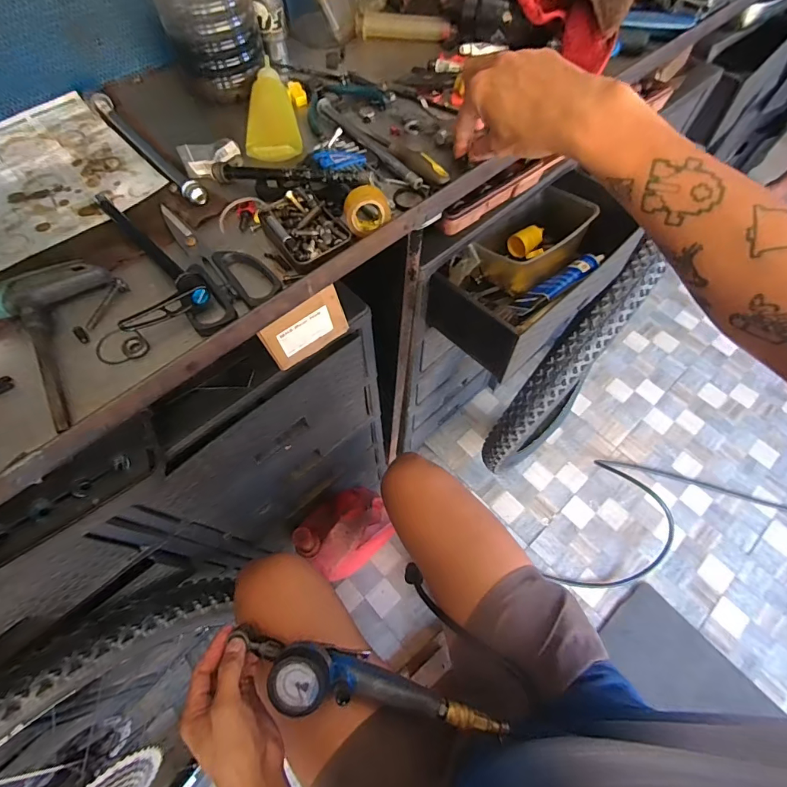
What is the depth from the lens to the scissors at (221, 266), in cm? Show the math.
Opposite edges: (161, 204), (232, 321)
True span parallel to the image plane ≈ 12.8 cm
Span in the image = √((232 - 161)² + (321 - 204)²) = 137 px
Focal length ≈ 410 px
Distance from the camera = focal length × true span / span in the image = 410 × 12.8 / 137 = 38.3 cm
